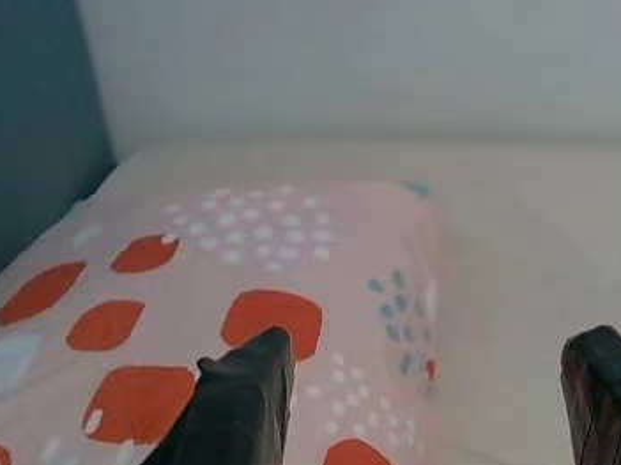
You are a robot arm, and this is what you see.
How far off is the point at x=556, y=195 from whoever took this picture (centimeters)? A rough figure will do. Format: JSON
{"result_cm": 79}

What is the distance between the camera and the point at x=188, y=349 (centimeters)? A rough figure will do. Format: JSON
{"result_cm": 40}

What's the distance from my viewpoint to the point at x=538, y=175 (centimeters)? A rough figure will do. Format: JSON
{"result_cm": 82}

